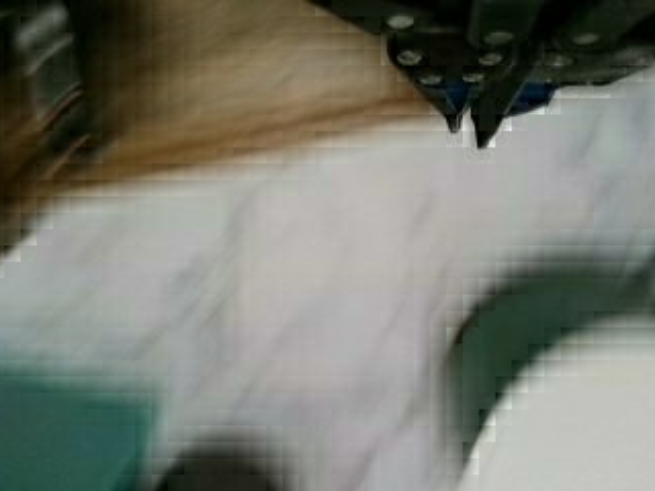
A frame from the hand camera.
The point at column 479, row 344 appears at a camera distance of 29.1 centimeters.
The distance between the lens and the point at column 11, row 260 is 29.3 centimeters.
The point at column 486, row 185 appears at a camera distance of 27.4 centimeters.
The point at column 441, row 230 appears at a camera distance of 28.0 centimeters.
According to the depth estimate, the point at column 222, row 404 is 30.4 centimeters from the camera.
